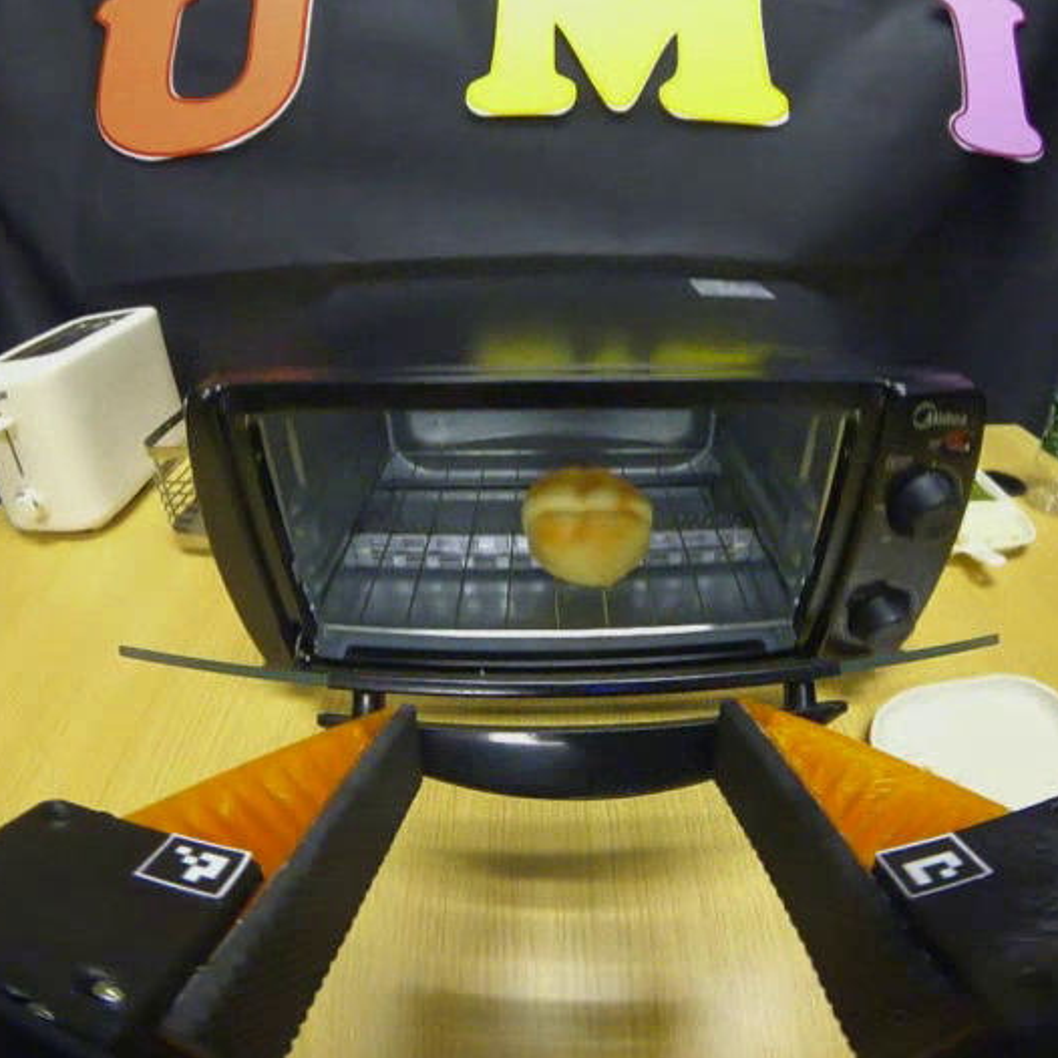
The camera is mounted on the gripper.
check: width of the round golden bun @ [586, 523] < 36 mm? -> no
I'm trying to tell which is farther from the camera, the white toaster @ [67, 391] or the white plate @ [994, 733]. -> Farther: the white toaster
